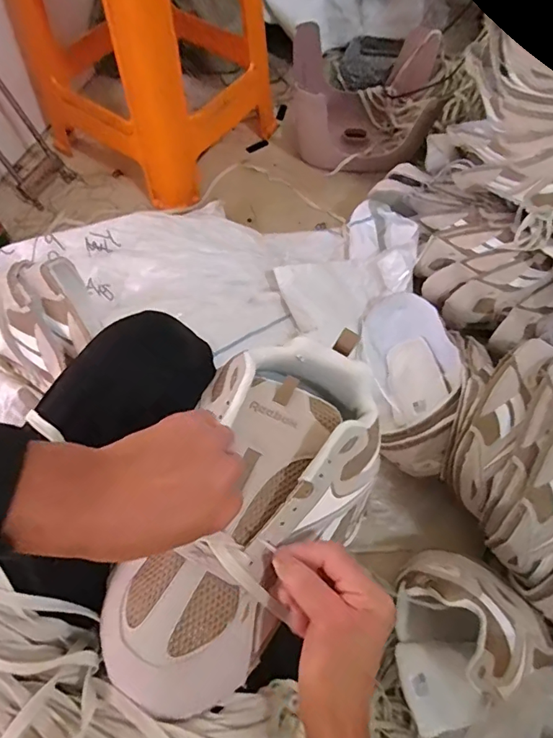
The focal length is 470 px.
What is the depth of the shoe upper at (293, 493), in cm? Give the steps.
Edge pixels: (334, 351), (152, 716)
Physical size ≈ 29.2 cm
Size in the image = √((334 − 152)² + (716 − 351)²) = 408 px
Depth = focal length × physical size / size in the image = 470 × 29.2 / 408 = 33.6 cm
